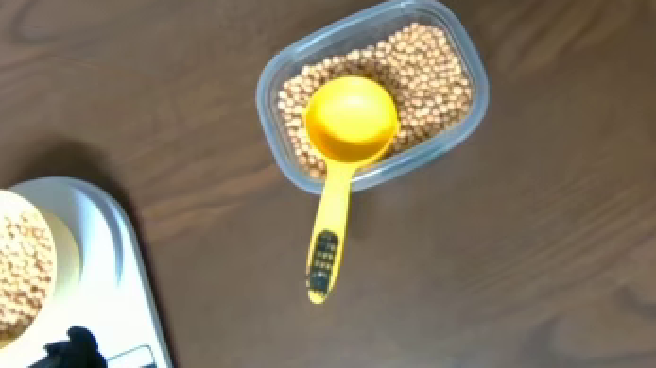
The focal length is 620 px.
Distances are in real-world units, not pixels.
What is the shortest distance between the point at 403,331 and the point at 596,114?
0.744ft

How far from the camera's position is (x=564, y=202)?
1.498ft

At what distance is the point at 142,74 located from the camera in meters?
0.56

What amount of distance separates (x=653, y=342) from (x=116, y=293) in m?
0.41

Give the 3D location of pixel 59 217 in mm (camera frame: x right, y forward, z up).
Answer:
(-209, 509, -26)

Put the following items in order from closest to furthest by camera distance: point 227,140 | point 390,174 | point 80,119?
point 390,174, point 227,140, point 80,119

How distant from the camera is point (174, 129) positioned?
54.6 cm

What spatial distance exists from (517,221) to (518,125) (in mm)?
77

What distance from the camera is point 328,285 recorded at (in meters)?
0.41

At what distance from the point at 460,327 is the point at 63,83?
410 millimetres

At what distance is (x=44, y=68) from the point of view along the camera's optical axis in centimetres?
58.6

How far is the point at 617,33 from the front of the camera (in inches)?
18.38

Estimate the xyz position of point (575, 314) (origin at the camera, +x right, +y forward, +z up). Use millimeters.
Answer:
(184, 443, -97)

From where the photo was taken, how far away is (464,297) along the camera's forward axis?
46.5 centimetres

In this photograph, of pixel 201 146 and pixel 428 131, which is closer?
pixel 428 131

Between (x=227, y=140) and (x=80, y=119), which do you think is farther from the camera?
(x=80, y=119)

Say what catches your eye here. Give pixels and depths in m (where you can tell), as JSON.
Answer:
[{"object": "clear plastic tub", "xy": [447, 21]}, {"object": "yellow long-handled scoop", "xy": [341, 144], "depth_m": 0.439}]

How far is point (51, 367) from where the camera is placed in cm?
9.0
